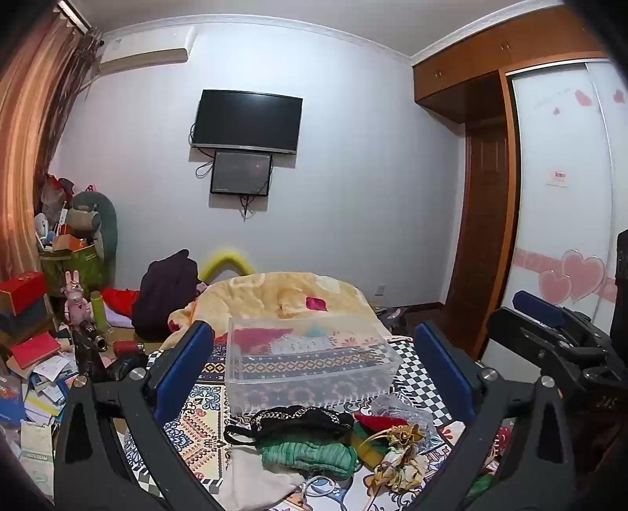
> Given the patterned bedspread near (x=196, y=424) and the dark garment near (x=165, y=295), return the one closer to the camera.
The patterned bedspread
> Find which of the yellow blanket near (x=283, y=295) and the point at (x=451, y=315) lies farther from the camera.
The point at (x=451, y=315)
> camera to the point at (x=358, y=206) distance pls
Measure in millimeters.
About 1846 millimeters
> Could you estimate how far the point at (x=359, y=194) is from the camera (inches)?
About 71.9 inches
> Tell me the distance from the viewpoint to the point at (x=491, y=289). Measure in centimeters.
About 172.5 centimeters
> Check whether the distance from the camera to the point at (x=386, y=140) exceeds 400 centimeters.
No
